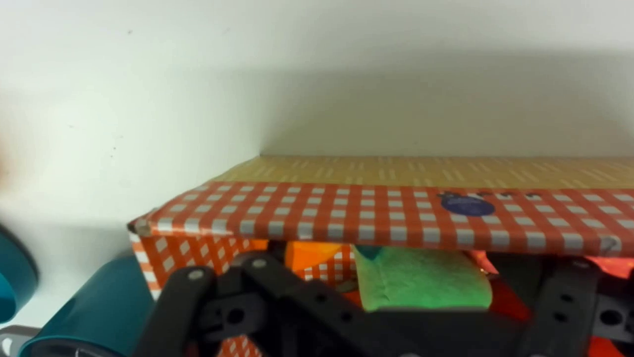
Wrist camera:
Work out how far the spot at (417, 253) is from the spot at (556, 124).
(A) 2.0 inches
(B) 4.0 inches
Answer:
(B)
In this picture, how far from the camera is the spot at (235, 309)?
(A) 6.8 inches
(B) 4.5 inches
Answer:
(B)
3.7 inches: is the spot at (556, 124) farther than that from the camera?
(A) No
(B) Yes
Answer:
(B)
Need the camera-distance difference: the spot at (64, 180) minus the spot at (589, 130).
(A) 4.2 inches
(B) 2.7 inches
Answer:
(B)
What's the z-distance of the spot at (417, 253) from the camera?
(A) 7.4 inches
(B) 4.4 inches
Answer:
(A)
